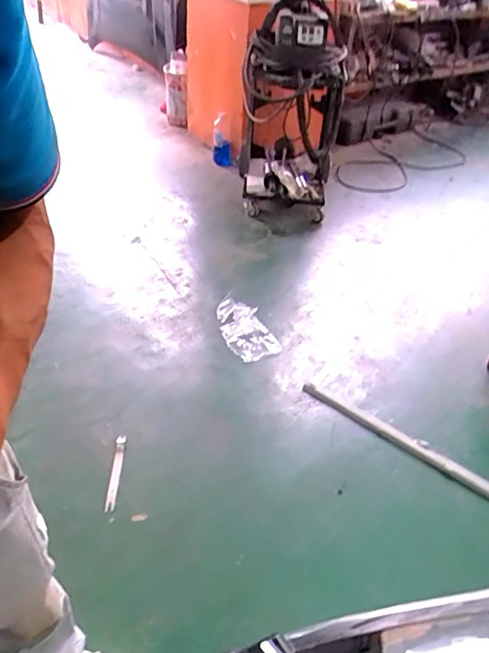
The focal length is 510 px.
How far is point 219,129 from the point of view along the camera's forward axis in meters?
2.59

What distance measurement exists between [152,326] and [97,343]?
0.20 meters

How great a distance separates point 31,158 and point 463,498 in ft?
4.65

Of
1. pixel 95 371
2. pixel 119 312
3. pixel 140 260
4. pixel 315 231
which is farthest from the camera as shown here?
pixel 315 231

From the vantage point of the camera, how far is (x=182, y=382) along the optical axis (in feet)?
5.45

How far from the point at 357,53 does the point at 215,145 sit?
2.686 ft

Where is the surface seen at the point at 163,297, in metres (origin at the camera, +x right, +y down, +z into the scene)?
(-0.313, -0.112, 1.966)

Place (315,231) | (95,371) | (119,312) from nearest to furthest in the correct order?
(95,371)
(119,312)
(315,231)

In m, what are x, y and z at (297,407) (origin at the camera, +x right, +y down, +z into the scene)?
(0.167, 0.255, 1.603)

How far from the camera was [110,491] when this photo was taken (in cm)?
136.5

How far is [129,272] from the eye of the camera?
6.762 feet

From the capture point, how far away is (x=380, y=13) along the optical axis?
2.46 meters

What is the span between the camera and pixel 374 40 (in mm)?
2525

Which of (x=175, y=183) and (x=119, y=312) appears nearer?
(x=119, y=312)

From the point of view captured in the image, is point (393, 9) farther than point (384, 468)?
Yes

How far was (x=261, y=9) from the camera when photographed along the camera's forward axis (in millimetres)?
2082

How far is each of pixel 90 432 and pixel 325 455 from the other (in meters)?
0.69

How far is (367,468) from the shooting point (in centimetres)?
149.4

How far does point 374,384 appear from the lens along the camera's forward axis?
1.70 m

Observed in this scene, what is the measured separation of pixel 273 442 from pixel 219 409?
198 millimetres

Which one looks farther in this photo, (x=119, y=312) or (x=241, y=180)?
(x=241, y=180)

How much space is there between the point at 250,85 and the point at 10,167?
7.024ft

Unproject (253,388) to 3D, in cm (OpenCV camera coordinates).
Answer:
(2.9, 20.2, 165.1)
